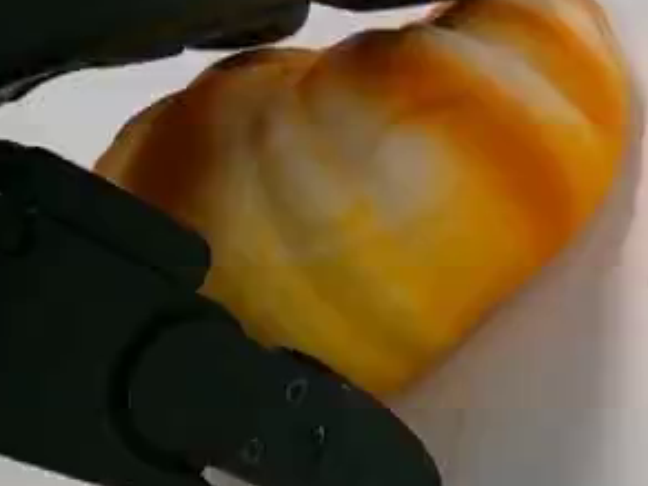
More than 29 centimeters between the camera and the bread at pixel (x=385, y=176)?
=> nope
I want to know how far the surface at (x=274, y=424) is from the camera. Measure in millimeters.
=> It's about 100 millimeters away.
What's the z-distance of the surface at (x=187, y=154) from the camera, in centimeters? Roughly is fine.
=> Somewhere near 13 centimeters.
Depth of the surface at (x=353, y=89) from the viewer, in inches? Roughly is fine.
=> About 5 inches from the camera.
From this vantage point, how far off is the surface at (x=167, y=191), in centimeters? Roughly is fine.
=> It's about 13 centimeters away.
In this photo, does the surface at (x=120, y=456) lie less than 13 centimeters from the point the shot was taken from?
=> yep
